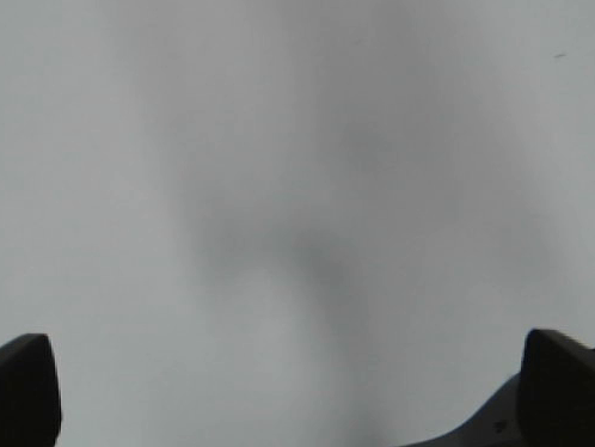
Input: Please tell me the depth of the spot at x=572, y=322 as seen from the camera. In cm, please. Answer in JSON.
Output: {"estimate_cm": 27.7}
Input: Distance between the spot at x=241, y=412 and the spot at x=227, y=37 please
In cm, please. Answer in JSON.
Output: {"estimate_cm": 17.9}
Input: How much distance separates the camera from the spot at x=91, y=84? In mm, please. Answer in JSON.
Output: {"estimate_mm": 280}
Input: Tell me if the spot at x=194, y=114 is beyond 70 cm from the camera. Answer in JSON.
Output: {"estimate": false}
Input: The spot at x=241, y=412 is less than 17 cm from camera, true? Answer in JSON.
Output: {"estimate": false}
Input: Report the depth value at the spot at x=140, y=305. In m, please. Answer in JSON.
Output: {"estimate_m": 0.285}
